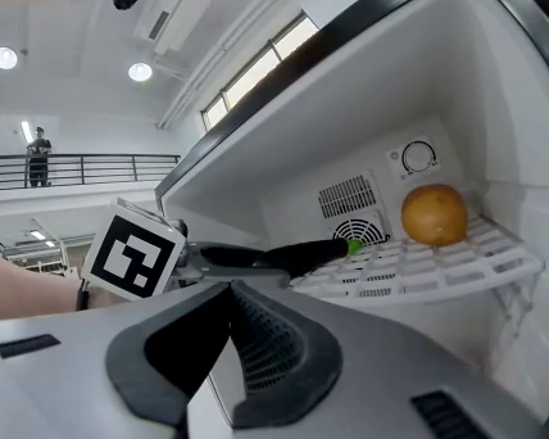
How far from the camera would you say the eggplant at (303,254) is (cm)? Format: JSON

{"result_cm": 23.8}

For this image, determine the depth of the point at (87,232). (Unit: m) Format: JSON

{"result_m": 3.432}

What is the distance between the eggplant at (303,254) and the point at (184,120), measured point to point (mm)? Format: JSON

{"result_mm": 5503}

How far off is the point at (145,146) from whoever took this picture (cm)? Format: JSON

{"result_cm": 394.8}

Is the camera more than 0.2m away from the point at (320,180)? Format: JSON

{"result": true}

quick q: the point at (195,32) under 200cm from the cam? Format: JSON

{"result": false}

